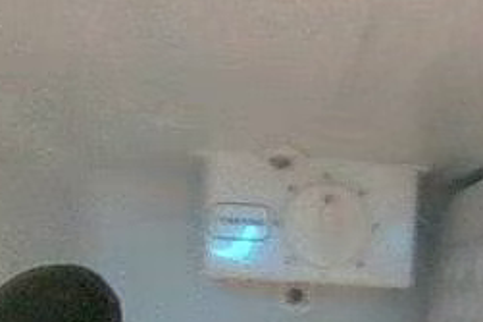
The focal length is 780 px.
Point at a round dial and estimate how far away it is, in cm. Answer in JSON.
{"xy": [330, 232], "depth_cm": 28.4}
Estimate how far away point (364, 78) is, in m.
0.21
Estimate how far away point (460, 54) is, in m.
0.19
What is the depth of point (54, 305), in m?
0.08
